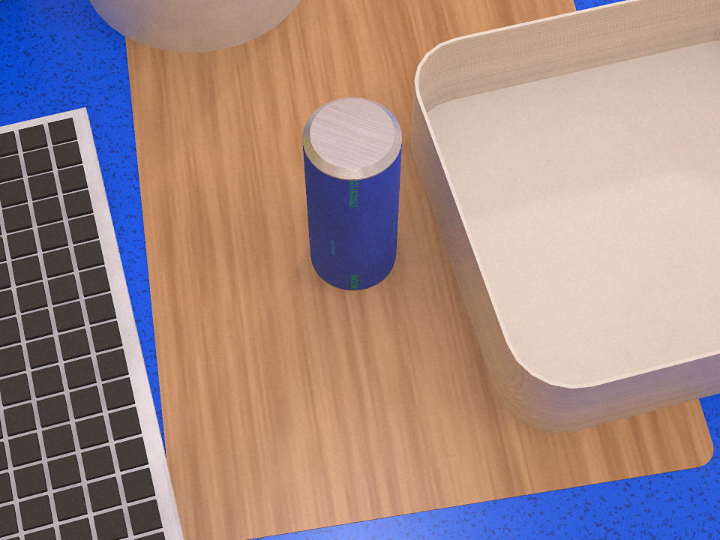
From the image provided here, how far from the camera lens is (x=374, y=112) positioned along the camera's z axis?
684mm

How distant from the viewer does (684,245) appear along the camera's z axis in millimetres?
795

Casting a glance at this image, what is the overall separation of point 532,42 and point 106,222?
29.2 centimetres

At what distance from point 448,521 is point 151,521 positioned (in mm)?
164

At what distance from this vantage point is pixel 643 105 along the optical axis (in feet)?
2.777

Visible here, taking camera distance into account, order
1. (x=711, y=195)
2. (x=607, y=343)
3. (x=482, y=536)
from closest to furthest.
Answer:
(x=482, y=536) < (x=607, y=343) < (x=711, y=195)

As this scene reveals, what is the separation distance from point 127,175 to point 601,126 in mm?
311

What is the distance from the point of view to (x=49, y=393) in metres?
0.734

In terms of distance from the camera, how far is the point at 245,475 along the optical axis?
727 mm

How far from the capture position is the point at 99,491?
706mm

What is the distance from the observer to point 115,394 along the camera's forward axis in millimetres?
733

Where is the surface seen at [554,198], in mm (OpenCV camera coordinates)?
(124, -45, 812)

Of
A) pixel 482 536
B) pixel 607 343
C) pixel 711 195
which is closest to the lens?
pixel 482 536

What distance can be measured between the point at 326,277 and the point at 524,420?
14.6 centimetres

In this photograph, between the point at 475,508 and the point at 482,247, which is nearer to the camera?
the point at 475,508

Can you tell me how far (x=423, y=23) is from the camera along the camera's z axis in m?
0.883

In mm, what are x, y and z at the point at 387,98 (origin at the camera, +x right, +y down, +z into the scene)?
(18, -114, 853)

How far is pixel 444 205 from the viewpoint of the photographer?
2.523 feet

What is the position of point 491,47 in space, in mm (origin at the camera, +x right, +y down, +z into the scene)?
(83, -141, 809)

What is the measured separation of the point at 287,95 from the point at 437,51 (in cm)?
11.6

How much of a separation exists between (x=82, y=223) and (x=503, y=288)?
262 mm

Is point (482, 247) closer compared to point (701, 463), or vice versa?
point (701, 463)
